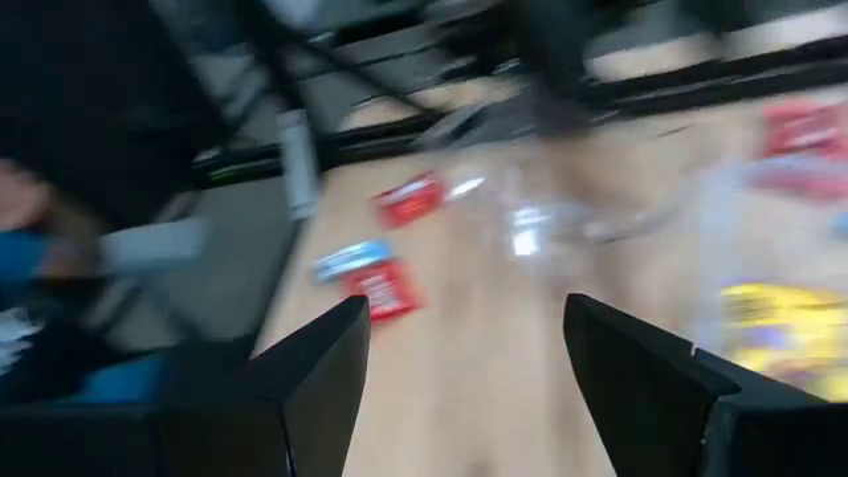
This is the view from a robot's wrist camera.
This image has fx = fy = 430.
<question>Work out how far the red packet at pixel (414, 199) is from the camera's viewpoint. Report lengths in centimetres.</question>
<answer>Depth: 57.5 centimetres.</answer>
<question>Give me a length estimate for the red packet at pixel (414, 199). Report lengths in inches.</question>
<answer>It's about 3.6 inches long.</answer>
